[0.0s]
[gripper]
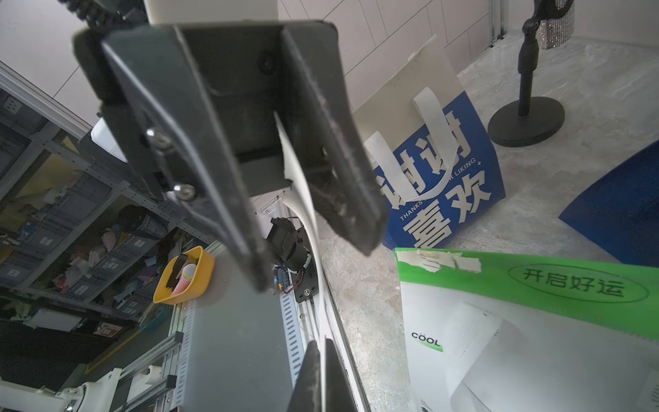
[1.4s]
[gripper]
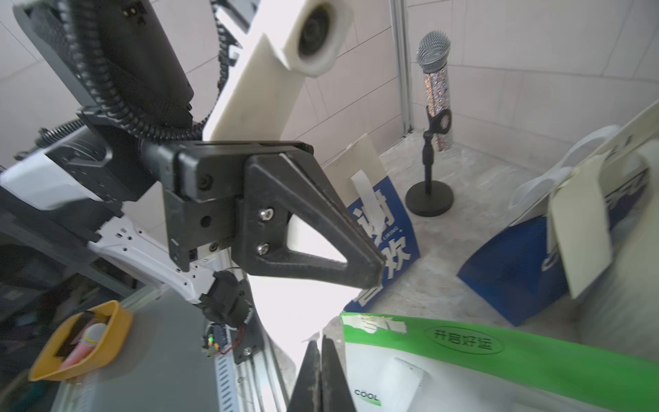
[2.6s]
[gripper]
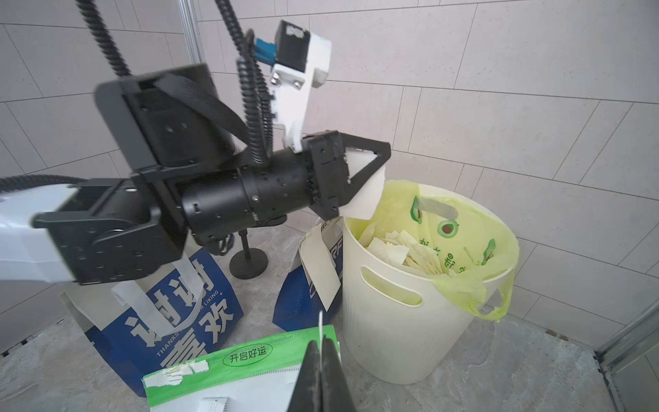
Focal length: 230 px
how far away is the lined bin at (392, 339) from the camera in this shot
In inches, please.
Depth: 14.9 inches.
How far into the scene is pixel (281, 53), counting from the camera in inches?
Depth: 7.0 inches.
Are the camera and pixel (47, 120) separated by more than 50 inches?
no
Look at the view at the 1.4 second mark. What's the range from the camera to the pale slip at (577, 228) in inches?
Maybe 9.6 inches.
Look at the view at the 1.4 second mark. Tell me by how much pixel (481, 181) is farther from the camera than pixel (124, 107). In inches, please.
It's 18.1 inches farther away.
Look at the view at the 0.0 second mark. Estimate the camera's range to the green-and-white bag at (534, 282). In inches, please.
Approximately 5.4 inches.
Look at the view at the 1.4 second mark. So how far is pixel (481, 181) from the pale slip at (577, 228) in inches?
My estimate is 15.3 inches.
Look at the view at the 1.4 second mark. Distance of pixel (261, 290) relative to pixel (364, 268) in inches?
~3.4 inches
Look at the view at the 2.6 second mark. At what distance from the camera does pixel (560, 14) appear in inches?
Around 14.2 inches.
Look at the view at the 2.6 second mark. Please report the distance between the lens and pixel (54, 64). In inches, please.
Roughly 20.1 inches.
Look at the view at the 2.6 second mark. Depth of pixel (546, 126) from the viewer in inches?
I'd say 16.7 inches.
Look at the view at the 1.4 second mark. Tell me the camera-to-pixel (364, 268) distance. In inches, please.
Looks like 4.4 inches.
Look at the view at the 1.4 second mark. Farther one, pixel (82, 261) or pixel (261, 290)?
The farther one is pixel (82, 261).
